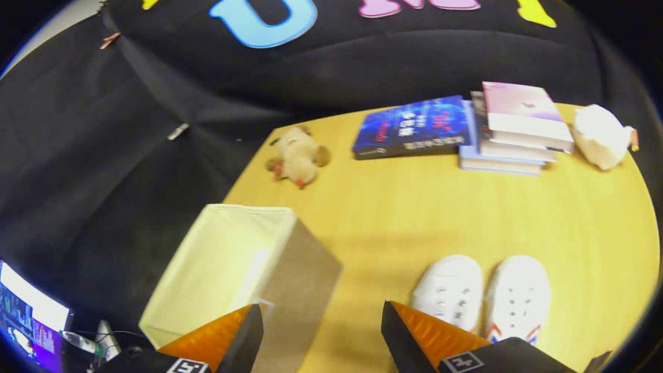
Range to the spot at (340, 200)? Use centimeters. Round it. 50
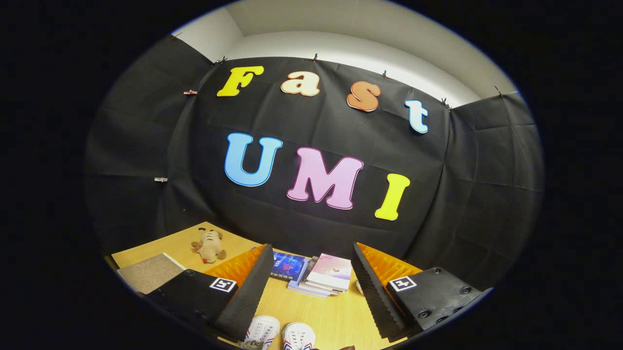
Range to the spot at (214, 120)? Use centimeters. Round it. 86
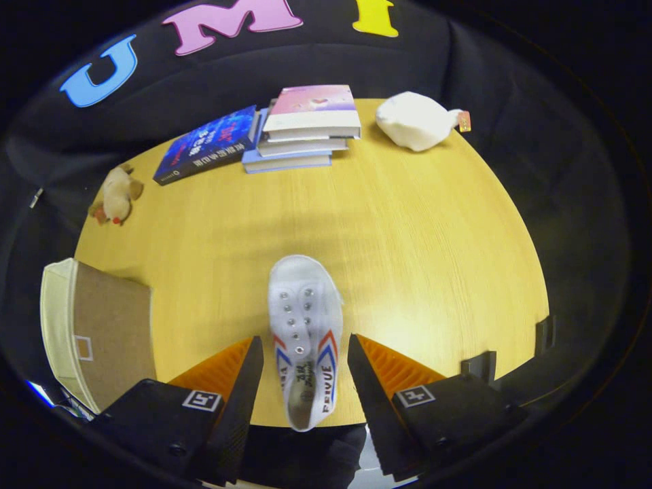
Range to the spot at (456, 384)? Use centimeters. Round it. 7
